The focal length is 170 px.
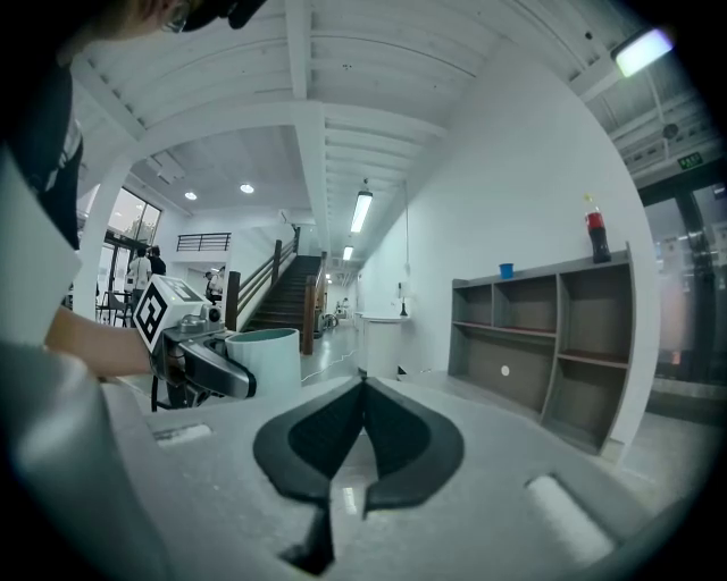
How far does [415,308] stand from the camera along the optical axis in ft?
5.95

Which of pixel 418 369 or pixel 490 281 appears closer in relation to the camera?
pixel 490 281

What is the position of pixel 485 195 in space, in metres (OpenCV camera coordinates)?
(0.749, -0.590, 0.855)

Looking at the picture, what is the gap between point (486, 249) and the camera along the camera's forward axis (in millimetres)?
878

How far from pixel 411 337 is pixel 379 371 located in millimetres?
557

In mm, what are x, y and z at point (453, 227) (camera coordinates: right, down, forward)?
(686, -488, 1193)

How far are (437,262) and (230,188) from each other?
4.11 metres

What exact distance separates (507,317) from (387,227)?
2.57 metres

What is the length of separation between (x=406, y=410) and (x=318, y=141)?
204.4cm

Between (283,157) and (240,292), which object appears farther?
(240,292)

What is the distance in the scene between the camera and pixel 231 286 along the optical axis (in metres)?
2.52

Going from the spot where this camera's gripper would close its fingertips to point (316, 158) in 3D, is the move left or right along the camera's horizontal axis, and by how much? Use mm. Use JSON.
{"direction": "left", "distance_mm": 527}

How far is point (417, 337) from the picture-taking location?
1.71 meters

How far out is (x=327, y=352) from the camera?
286.8 centimetres

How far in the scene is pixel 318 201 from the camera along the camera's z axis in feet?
8.04

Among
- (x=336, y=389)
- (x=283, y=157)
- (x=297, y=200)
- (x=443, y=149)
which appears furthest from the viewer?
(x=297, y=200)

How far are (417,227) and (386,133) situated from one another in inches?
43.19

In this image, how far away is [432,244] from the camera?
1.52 metres

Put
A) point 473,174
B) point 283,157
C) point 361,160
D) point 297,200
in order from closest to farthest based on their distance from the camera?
point 473,174 → point 361,160 → point 283,157 → point 297,200

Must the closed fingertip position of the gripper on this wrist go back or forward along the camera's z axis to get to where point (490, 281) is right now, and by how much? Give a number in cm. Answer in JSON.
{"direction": "forward", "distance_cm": 60.7}

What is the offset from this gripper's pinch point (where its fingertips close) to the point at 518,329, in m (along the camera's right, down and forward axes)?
(0.639, 0.108, 0.450)

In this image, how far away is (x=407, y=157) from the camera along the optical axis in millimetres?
1739

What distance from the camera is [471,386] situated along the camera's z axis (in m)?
0.80

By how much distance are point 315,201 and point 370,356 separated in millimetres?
2351

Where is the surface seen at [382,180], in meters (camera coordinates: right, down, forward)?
(0.248, -1.574, 2.205)

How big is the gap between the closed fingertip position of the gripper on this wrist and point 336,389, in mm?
19

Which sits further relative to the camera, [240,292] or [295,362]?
[240,292]
